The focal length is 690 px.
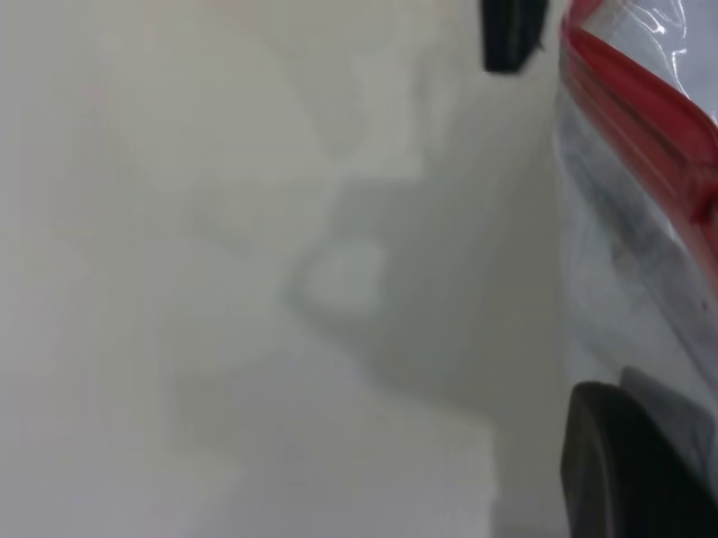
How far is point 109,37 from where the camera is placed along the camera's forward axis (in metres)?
0.353

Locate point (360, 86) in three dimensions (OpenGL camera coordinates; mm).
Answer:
(-3, 89, -321)

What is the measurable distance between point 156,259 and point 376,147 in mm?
107

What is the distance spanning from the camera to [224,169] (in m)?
0.309

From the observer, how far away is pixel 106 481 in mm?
255

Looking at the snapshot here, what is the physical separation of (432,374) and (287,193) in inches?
4.08

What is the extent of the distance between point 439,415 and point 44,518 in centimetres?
14.8

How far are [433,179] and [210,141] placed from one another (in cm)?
10.5

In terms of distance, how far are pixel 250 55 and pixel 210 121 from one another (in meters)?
0.041

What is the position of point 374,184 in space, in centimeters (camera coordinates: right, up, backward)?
(0.3, 4.0, -29.6)

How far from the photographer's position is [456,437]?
0.797 feet

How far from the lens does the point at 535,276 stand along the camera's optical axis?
26.9cm

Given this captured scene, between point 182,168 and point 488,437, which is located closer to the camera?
point 488,437

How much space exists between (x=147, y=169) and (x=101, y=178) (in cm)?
2.1

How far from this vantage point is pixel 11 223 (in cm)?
30.8

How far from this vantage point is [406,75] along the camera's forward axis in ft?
1.056

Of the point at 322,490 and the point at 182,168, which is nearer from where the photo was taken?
the point at 322,490

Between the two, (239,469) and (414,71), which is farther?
(414,71)

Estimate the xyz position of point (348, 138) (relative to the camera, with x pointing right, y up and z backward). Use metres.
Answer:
(-0.008, 0.062, -0.308)

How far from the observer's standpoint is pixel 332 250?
11.17 inches

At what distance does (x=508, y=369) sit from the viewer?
25.2cm
